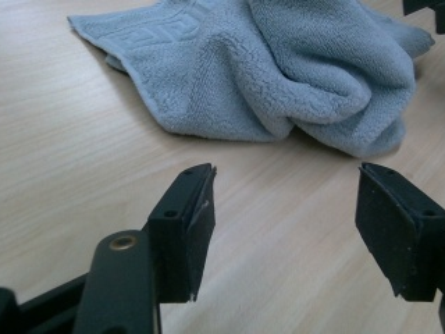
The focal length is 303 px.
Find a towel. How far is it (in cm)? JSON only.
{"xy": [269, 69], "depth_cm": 18.7}
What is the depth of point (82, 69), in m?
0.236
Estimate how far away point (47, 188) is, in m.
0.167
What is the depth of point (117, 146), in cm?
19.4
